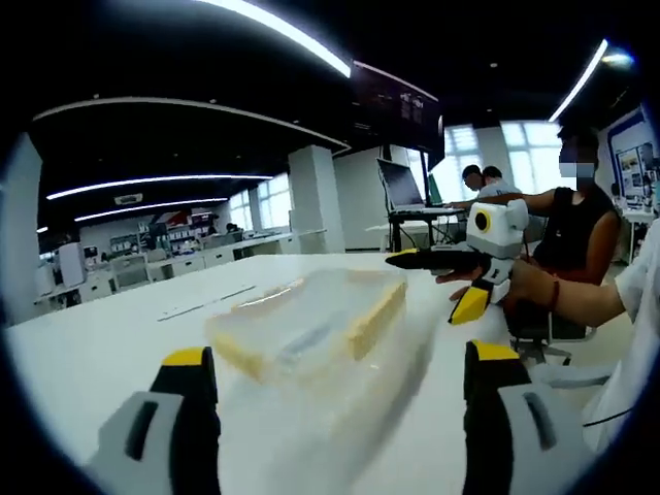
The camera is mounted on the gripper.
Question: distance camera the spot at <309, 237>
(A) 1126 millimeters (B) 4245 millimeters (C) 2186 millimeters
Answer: (B)

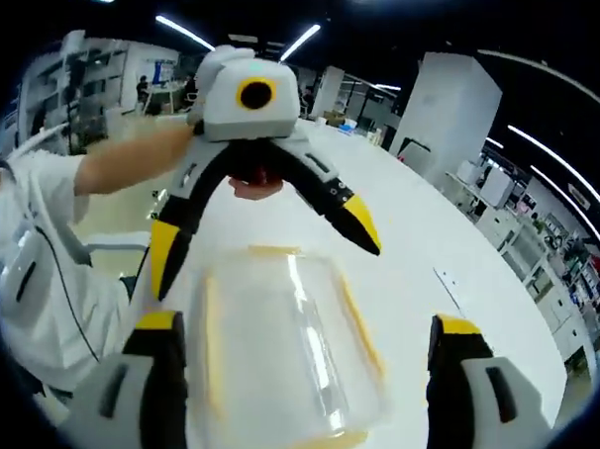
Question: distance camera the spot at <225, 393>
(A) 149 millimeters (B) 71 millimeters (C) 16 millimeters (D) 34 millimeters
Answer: (A)

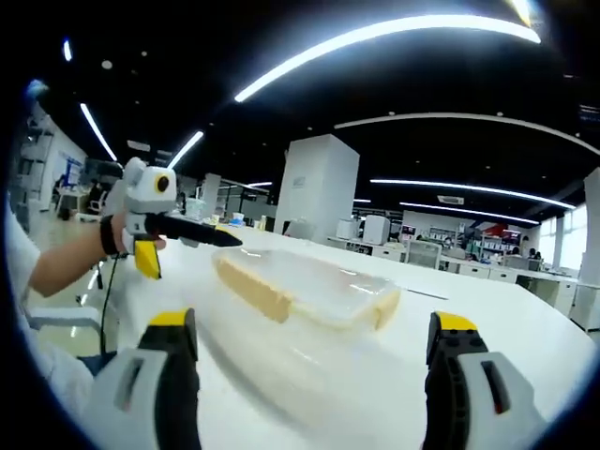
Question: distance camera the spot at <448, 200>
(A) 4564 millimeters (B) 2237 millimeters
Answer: (A)

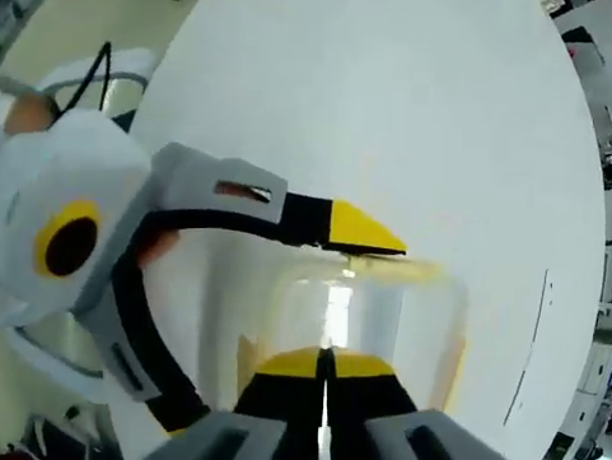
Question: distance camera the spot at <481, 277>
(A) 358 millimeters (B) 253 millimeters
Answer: (B)

